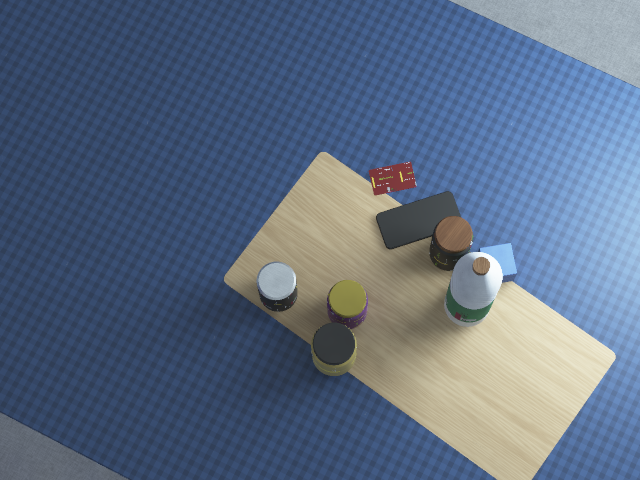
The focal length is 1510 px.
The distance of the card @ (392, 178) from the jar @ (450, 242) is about 0.8 feet.
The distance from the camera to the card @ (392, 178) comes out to 9.8 feet.
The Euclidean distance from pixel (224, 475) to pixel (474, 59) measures 3.2 feet.
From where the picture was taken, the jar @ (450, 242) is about 9.2 feet away.
